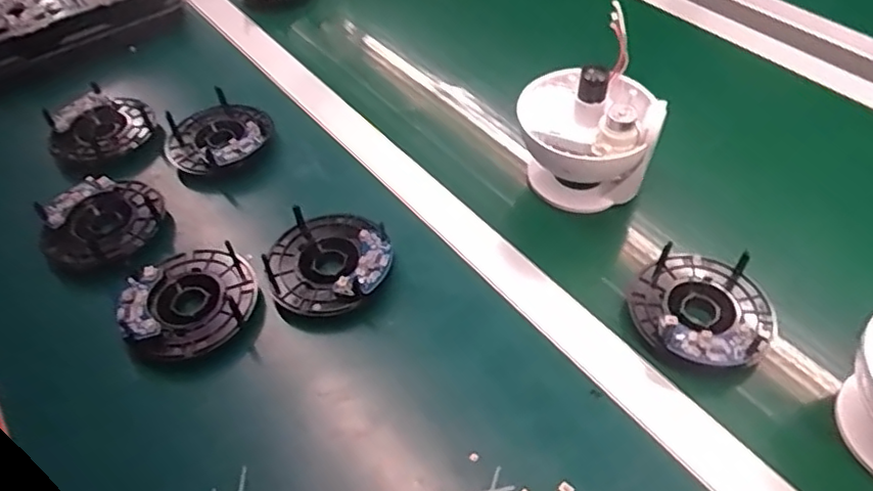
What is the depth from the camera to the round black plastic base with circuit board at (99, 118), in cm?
61.4
